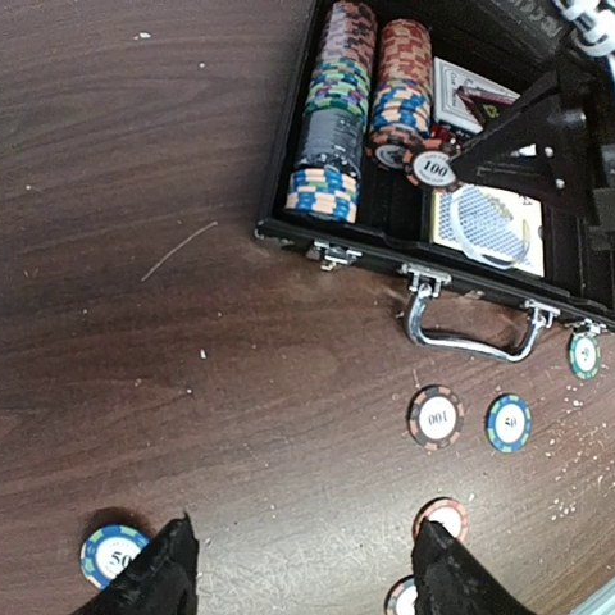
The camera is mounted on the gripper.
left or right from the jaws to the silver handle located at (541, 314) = right
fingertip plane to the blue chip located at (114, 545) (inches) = 2.4
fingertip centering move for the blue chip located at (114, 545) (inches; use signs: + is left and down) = (3.9, 3.9)
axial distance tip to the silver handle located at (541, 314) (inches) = 7.1
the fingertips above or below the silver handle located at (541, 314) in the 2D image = below
